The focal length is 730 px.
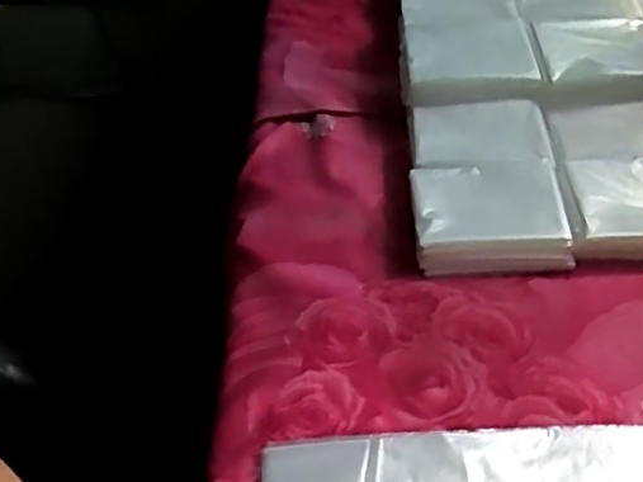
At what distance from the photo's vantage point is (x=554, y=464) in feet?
1.132

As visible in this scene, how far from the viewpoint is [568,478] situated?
1.119 feet

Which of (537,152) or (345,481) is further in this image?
(537,152)

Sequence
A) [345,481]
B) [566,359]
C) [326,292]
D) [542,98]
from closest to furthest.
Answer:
[345,481]
[566,359]
[326,292]
[542,98]

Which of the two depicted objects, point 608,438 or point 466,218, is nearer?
point 608,438

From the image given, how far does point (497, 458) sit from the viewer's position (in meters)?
0.346

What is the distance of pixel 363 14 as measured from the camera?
626mm

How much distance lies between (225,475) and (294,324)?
92mm

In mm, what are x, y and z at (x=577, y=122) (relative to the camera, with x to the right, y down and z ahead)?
(167, -77, 481)

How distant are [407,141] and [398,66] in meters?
0.068

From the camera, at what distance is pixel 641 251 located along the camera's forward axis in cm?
41.5

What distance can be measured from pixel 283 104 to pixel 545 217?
225mm

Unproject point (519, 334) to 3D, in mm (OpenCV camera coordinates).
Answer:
(106, 50, 396)

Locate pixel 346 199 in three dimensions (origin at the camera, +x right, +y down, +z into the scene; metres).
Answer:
(0.017, -0.027, 0.479)

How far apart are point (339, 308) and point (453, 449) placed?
102 millimetres

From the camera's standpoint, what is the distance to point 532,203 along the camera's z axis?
1.439ft

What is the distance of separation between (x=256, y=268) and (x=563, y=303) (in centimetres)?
18.1

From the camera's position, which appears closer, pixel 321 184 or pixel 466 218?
pixel 466 218

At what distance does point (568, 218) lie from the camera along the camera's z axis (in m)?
0.428

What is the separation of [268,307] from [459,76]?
208 millimetres

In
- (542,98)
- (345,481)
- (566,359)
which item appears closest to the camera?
(345,481)

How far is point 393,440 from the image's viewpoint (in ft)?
1.170

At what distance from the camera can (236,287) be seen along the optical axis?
1.475ft
